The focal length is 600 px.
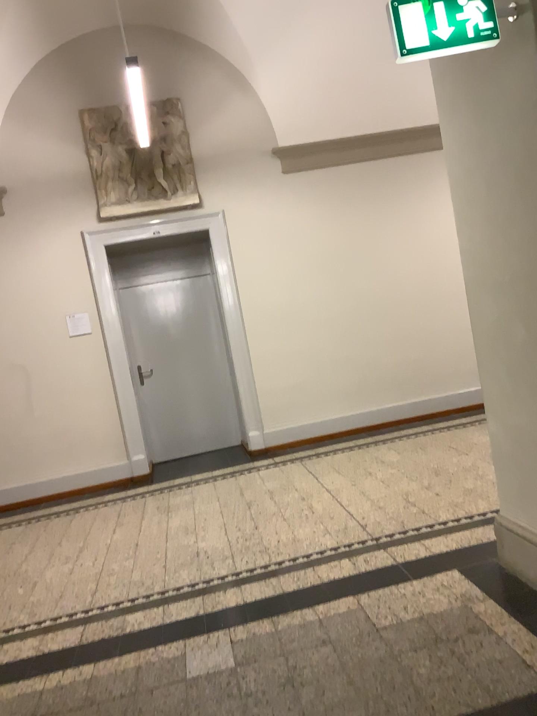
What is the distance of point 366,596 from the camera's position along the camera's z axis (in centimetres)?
274

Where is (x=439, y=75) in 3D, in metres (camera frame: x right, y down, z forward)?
(0.74, -1.18, 2.57)

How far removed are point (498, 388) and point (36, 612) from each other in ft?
8.71

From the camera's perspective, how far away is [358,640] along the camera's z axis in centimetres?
240

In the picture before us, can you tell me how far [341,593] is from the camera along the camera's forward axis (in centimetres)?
281

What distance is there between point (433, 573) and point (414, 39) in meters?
2.30

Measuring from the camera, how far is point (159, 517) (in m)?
4.50

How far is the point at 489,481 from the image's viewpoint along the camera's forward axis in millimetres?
4070

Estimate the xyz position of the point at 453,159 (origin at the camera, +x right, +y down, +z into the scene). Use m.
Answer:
(0.82, -0.84, 2.62)

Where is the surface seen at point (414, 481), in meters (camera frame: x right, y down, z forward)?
(1.05, 0.94, 4.28)

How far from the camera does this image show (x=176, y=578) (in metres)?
3.32

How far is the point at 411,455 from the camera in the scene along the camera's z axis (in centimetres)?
498

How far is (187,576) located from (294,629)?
3.10 ft

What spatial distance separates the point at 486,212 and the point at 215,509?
2.95m

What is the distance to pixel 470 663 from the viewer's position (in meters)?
2.13

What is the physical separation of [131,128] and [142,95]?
0.90 feet

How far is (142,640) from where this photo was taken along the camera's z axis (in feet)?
8.91

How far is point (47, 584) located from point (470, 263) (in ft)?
9.85
